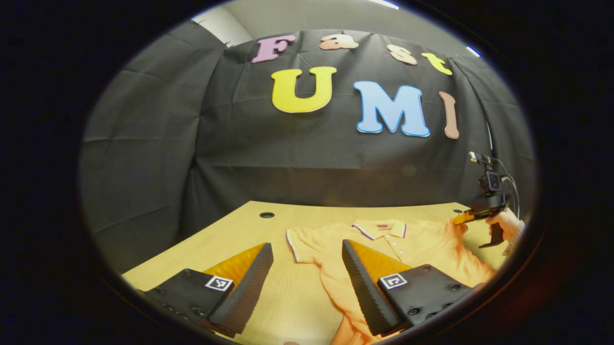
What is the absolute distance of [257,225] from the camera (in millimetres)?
509

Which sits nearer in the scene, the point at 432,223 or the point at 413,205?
the point at 432,223

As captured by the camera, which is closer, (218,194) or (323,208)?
(323,208)

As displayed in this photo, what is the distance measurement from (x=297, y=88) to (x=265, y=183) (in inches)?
24.38

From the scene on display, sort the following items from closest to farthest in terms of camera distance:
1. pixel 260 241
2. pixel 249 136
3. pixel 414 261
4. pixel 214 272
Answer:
pixel 214 272 < pixel 414 261 < pixel 260 241 < pixel 249 136

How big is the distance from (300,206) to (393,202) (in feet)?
1.54

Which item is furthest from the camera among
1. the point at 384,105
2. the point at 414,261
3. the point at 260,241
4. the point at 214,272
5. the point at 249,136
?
the point at 249,136

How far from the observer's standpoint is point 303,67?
0.71 meters

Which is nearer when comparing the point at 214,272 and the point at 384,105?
the point at 214,272

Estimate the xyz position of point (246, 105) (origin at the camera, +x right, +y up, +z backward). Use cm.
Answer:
(-35.2, 47.6, -76.5)

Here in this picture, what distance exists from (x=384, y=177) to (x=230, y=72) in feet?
4.26

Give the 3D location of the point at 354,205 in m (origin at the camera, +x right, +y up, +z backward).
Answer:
(0.234, -0.163, -0.710)

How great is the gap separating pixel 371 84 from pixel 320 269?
0.93 m

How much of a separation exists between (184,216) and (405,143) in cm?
141.5

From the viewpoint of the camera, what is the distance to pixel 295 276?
0.870ft

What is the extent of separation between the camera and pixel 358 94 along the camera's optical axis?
0.67m

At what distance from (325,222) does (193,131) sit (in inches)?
41.06

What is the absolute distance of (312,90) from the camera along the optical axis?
0.72 meters

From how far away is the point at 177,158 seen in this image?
705mm

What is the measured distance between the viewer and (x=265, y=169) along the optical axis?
766 millimetres

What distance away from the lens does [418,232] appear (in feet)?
1.26

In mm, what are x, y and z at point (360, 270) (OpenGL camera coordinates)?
(38, -74, -83)

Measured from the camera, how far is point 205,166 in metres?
0.82
